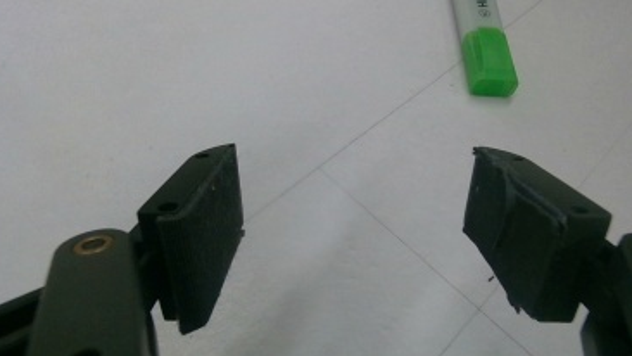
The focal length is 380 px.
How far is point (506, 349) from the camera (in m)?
0.14
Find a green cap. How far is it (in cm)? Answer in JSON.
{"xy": [486, 50], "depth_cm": 20.2}
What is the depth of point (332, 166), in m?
0.18
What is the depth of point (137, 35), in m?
0.22
